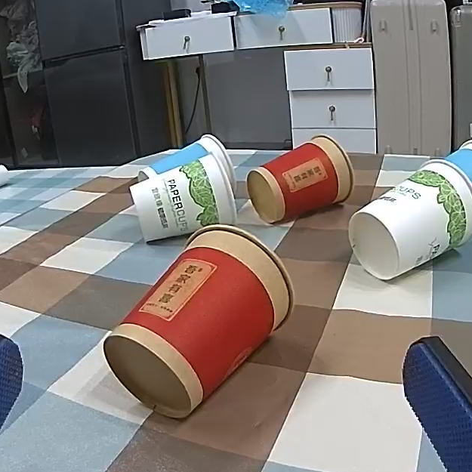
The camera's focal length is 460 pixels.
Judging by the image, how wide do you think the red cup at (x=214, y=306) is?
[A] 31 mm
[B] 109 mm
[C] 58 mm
C
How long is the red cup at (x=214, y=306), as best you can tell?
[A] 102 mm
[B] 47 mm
A
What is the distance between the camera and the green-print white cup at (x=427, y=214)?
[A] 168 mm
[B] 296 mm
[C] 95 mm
B
